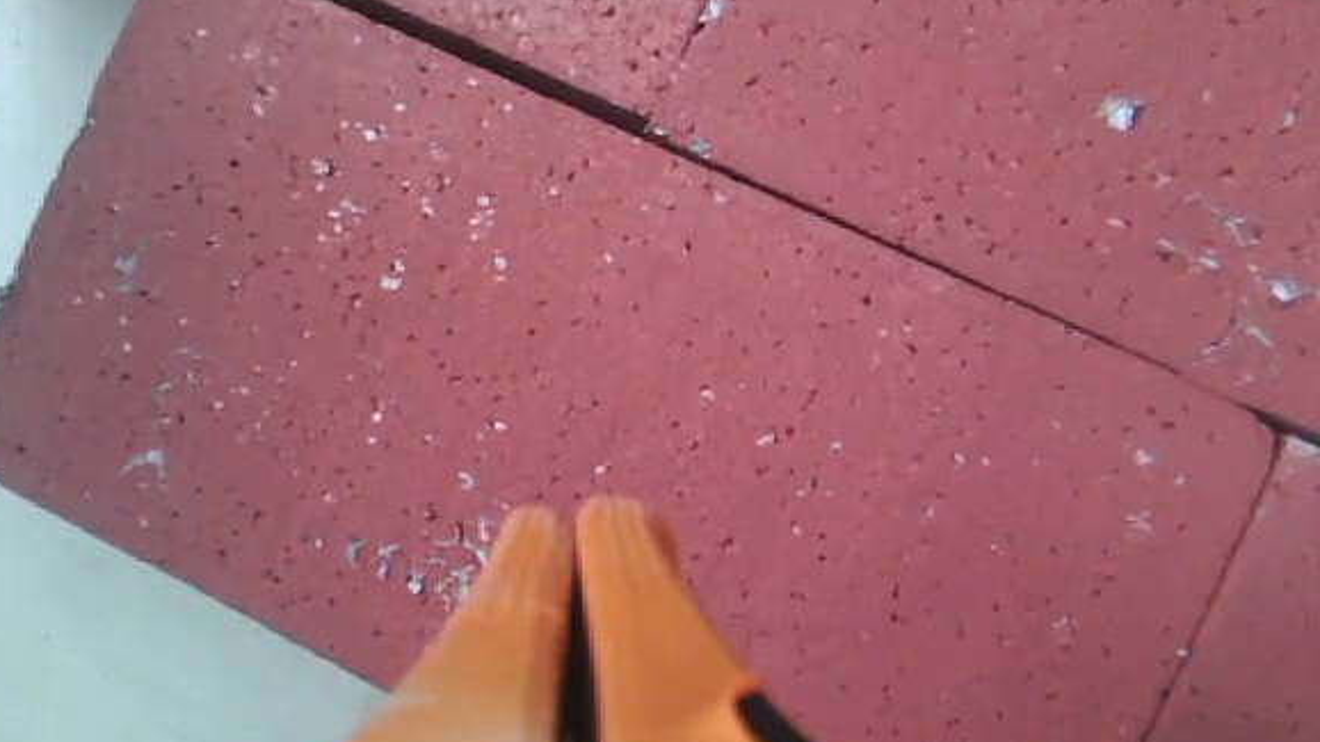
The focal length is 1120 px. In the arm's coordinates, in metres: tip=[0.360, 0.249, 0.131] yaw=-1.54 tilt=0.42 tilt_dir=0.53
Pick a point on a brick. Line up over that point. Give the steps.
Brick: pixel (352, 297)
Going straight down, the gripper lands at: (678, 459)
Offset right in the image ≈ -0.066 m
Offset up in the image ≈ 0.030 m
Image right, in the arm's axes = (cos(yaw), sin(yaw)) = (cos(-1.54), sin(-1.54)) = (0.031, -1.000)
Image up, in the arm's axes = (-sin(yaw), cos(yaw)) = (1.000, 0.031)
Move = offset right * image right + offset up * image up = -0.066 * (0.031, -1.000) + 0.030 * (1.000, 0.031) = (0.028, 0.067) m
Goal = tip + move = (0.360, 0.249) + (0.028, 0.067) = (0.388, 0.316) m
Length of the move = sqrt(0.028^2 + 0.067^2) = 0.073 m
Lined up before moving (within 0.02 m)? 0.073 >= 0.02, so no
